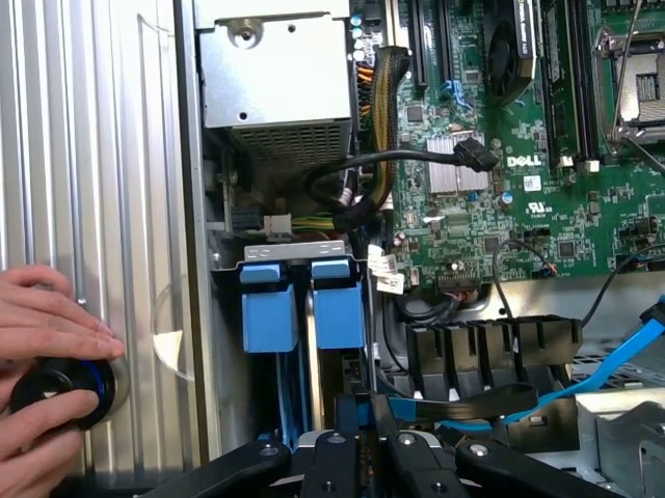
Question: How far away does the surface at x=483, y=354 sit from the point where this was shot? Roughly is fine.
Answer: About 24 centimetres.

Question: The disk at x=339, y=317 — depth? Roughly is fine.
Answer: About 18 centimetres.

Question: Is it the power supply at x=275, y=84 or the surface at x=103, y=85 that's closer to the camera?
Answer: The power supply at x=275, y=84.

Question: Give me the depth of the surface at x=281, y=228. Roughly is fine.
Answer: About 23 centimetres.

